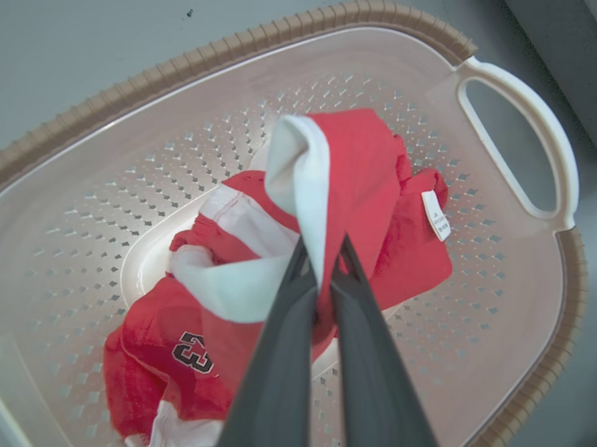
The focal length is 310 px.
Q: How far do you reckon the spot at pixel [96, 121] is from the spot at pixel [74, 367]? (Unit: millimeters) Number only.
A: 134
Q: Does the spot at pixel [352, 30] appear closer to the camera than the basket seen at [122, 93] in this picture? It may not be in the frame, in which case answer NOT_FOUND.
A: No
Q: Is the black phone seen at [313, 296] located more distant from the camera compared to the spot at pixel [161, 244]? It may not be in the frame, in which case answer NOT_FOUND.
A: NOT_FOUND
Q: Say the depth of the spot at pixel [410, 207]. (Unit: millimeters) Number only.
A: 181
